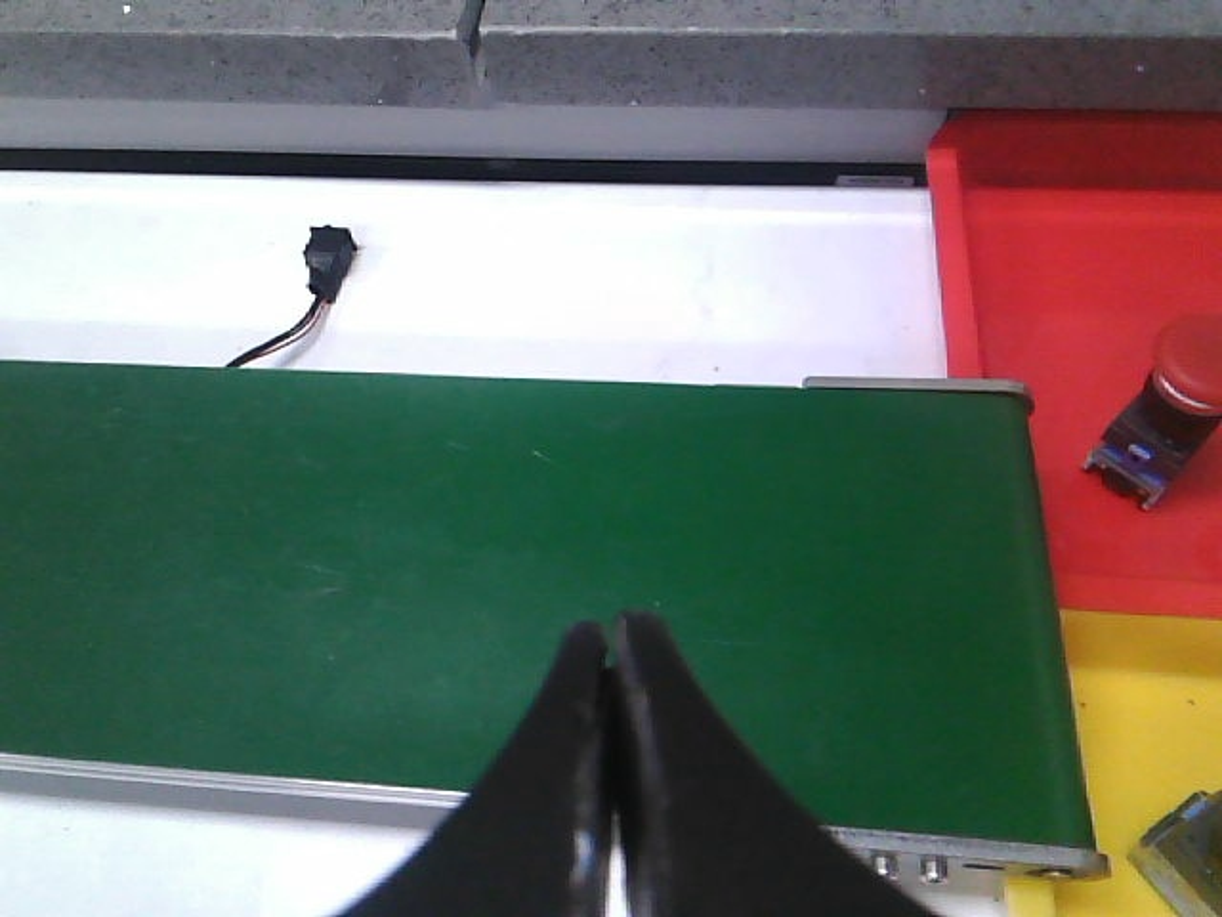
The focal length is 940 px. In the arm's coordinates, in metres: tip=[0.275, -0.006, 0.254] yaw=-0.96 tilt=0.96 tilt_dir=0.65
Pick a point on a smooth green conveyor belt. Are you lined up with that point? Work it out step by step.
Smooth green conveyor belt: pixel (291, 574)
Where the gripper would land if lowered vertically: (672, 911)
Gap right in the picture: about -0.122 m
Gap up in the picture: about 0.104 m
Picture right, in the arm's axes = (cos(yaw), sin(yaw)) = (cos(-0.96), sin(-0.96)) = (0.574, -0.819)
Picture up, in the arm's axes = (-sin(yaw), cos(yaw)) = (0.819, 0.574)
Move = gap right * picture right + gap up * picture up = -0.122 * (0.574, -0.819) + 0.104 * (0.819, 0.574) = (0.015, 0.160) m
New position = tip + move = (0.275, -0.006) + (0.015, 0.160) = (0.290, 0.154) m
Distance to move = sqrt(0.015^2 + 0.160^2) = 0.161 m
Lined up (within 0.02 m)? 0.161 >= 0.02, so no
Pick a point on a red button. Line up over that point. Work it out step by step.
Red button: pixel (1190, 342)
Where the gripper would land if lowered vertically: (672, 911)
Gap right in the picture: about 0.187 m
Gap up in the picture: about 0.169 m
Picture right, in the arm's axes = (cos(yaw), sin(yaw)) = (cos(-0.96), sin(-0.96)) = (0.574, -0.819)
Picture up, in the arm's axes = (-sin(yaw), cos(yaw)) = (0.819, 0.574)
Move = gap right * picture right + gap up * picture up = 0.187 * (0.574, -0.819) + 0.169 * (0.819, 0.574) = (0.246, -0.056) m
New position = tip + move = (0.275, -0.006) + (0.246, -0.056) = (0.521, -0.062) m
Distance to move = sqrt(0.246^2 + (-0.056)^2) = 0.252 m
Lined up to begin with (within 0.02 m)? 0.252 >= 0.02, so no
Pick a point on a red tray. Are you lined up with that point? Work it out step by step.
Red tray: pixel (1079, 220)
Where the gripper would land if lowered vertically: (672, 911)
Gap right in the picture: about 0.210 m
Gap up in the picture: about 0.301 m
Picture right, in the arm's axes = (cos(yaw), sin(yaw)) = (cos(-0.96), sin(-0.96)) = (0.574, -0.819)
Picture up, in the arm's axes = (-sin(yaw), cos(yaw)) = (0.819, 0.574)
Move = gap right * picture right + gap up * picture up = 0.210 * (0.574, -0.819) + 0.301 * (0.819, 0.574) = (0.367, 0.001) m
New position = tip + move = (0.275, -0.006) + (0.367, 0.001) = (0.642, -0.005) m
Distance to move = sqrt(0.367^2 + 0.001^2) = 0.367 m
Lined up (within 0.02 m)? 0.367 >= 0.02, so no
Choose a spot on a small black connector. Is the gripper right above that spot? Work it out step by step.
Small black connector: pixel (333, 247)
Where the gripper would land if lowered vertically: (672, 911)
Gap right in the picture: about -0.153 m
Gap up in the picture: about 0.306 m
Picture right, in the arm's axes = (cos(yaw), sin(yaw)) = (cos(-0.96), sin(-0.96)) = (0.574, -0.819)
Picture up, in the arm's axes = (-sin(yaw), cos(yaw)) = (0.819, 0.574)
Move = gap right * picture right + gap up * picture up = -0.153 * (0.574, -0.819) + 0.306 * (0.819, 0.574) = (0.163, 0.301) m
New position = tip + move = (0.275, -0.006) + (0.163, 0.301) = (0.438, 0.295) m
Distance to move = sqrt(0.163^2 + 0.301^2) = 0.342 m
Lined up (within 0.02 m)? 0.342 >= 0.02, so no
